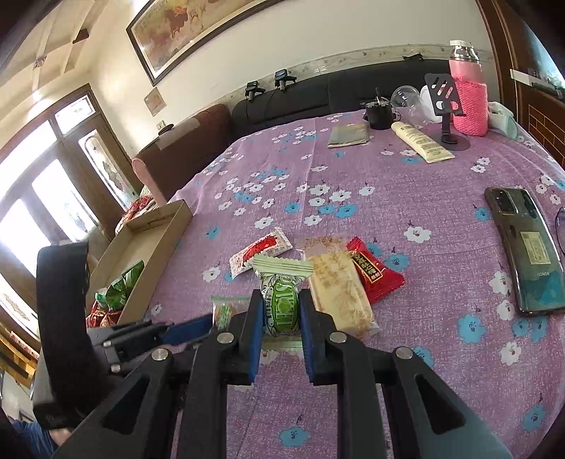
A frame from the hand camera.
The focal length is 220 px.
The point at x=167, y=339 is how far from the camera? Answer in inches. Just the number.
5.9
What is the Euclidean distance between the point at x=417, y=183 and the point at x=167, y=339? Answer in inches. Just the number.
12.5
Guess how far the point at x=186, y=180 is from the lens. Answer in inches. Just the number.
55.9
